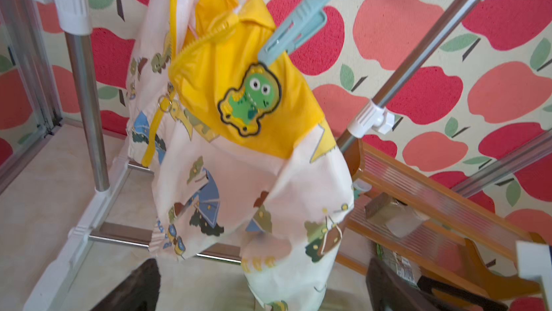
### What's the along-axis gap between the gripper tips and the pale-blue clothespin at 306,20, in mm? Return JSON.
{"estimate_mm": 107}

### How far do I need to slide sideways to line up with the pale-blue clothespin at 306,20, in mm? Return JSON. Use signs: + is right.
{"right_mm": 29}

